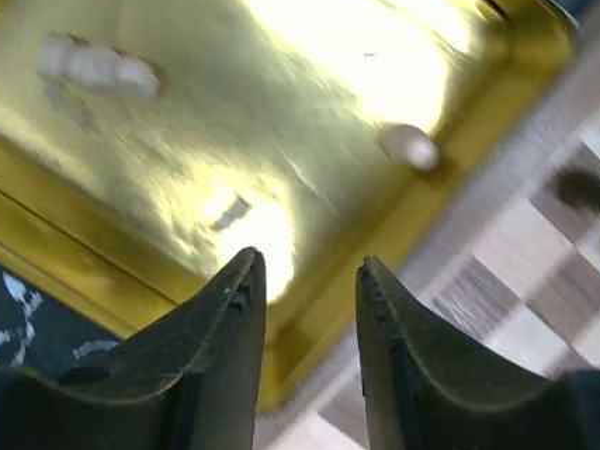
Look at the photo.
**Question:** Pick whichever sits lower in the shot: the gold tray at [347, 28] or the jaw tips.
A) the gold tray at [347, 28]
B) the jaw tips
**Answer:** B) the jaw tips

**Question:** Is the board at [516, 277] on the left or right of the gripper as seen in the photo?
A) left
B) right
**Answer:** B) right

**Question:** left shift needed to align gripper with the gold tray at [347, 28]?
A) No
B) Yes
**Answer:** A) No

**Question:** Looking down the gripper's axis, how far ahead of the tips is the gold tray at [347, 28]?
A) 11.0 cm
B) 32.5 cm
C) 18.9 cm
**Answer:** A) 11.0 cm

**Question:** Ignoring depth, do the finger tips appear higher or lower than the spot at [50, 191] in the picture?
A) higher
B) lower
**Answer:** B) lower

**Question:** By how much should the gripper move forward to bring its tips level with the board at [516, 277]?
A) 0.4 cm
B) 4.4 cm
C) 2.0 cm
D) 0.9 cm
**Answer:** B) 4.4 cm

